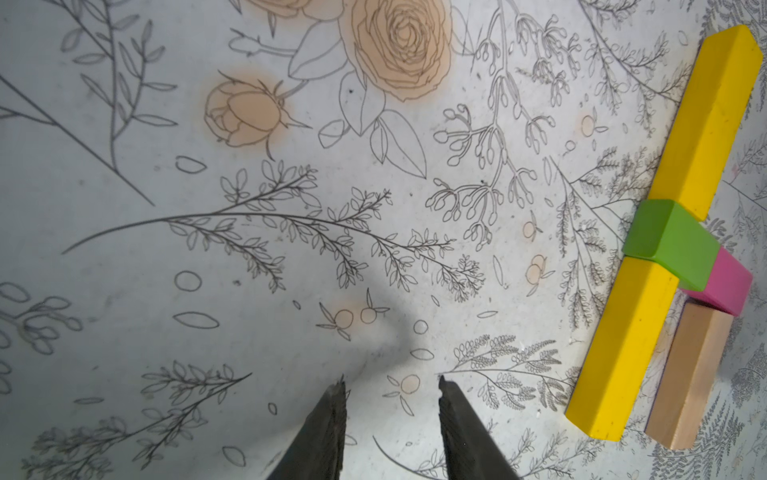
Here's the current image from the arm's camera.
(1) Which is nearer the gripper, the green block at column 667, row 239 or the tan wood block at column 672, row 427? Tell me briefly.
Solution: The green block sits closer.
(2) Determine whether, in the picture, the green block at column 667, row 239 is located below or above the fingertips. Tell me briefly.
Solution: The green block at column 667, row 239 appears above the fingertips in the picture.
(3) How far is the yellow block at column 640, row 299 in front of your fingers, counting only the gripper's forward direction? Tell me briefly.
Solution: Around 47 mm to go.
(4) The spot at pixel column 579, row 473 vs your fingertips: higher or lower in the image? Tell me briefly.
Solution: The spot at pixel column 579, row 473 is lower in the image.
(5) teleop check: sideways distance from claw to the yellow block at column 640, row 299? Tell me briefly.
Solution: Around 129 mm right.
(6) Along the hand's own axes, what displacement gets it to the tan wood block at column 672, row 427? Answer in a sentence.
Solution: Move the gripper 187 mm right, 93 mm down and 42 mm forward.
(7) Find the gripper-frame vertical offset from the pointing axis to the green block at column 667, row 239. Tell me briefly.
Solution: It's 27 mm up.
